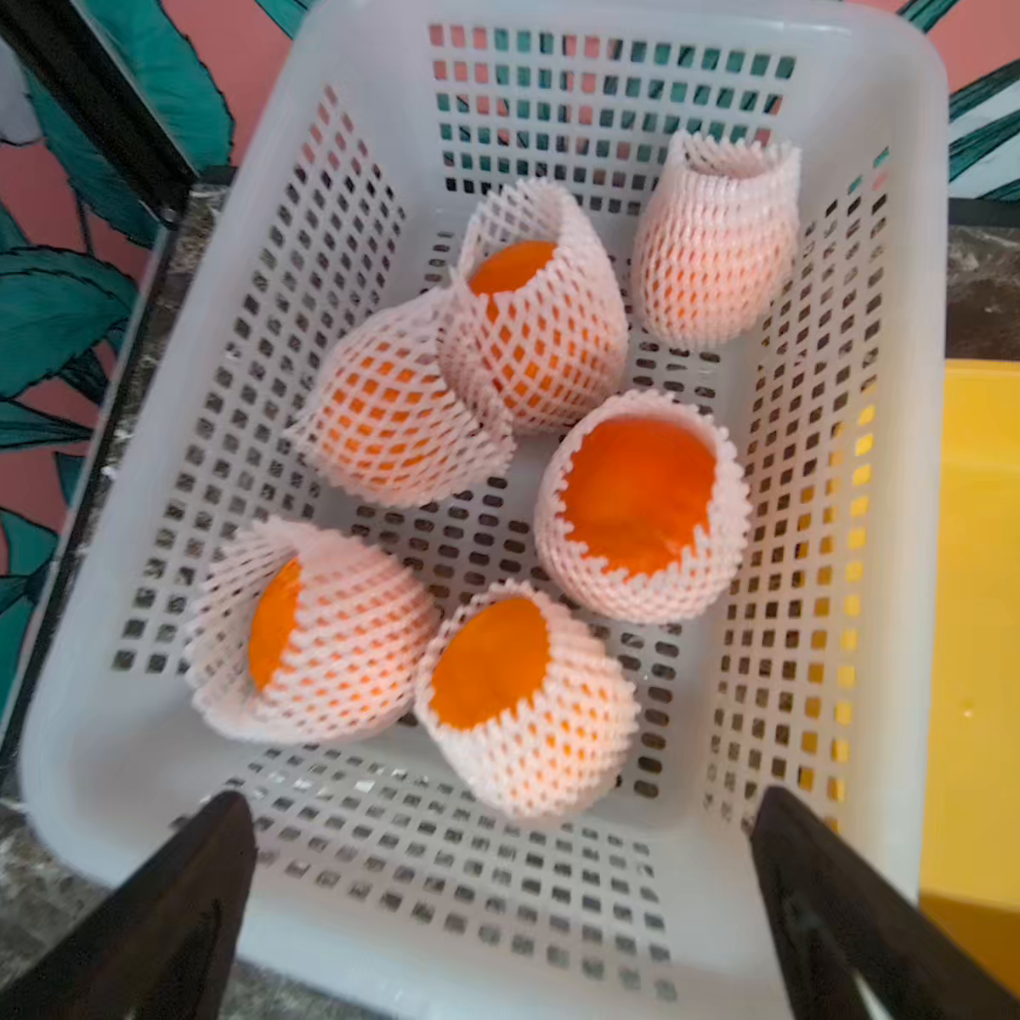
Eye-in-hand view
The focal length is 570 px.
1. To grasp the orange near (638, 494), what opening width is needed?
50 millimeters
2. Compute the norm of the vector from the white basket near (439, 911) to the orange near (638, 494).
137 millimeters
